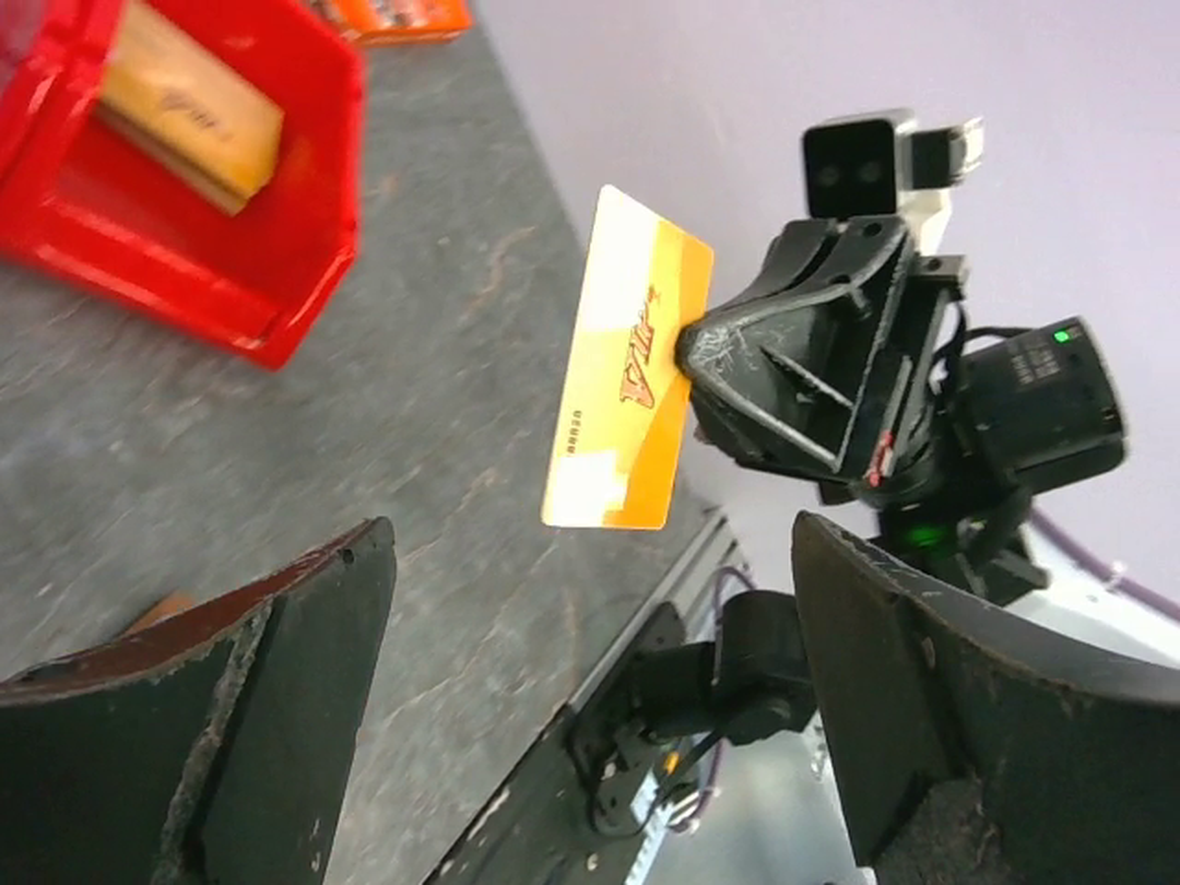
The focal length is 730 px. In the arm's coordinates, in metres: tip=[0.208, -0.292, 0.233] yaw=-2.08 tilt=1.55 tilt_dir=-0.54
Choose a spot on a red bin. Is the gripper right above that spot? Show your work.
Red bin: pixel (168, 275)
Spot straight below the gripper: (82, 731)
Offset right in the image ≈ -0.055 m (measured in the arm's xy plane; from this camera angle, the point appears right of the landing spot)
Offset up in the image ≈ 0.158 m
Image right, in the arm's axes = (cos(yaw), sin(yaw)) = (cos(-2.08), sin(-2.08)) = (-0.487, -0.873)
Image up, in the arm's axes = (-sin(yaw), cos(yaw)) = (0.873, -0.487)
Move = offset right × image right + offset up × image up = -0.055 × (-0.487, -0.873) + 0.158 × (0.873, -0.487) = (0.165, -0.029) m
New position = tip + move = (0.208, -0.292) + (0.165, -0.029) = (0.373, -0.321) m
Distance to move = √(0.165² + (-0.029)²) = 0.168 m
Lined up (within 0.02 m)? 0.168 ≥ 0.02, so no
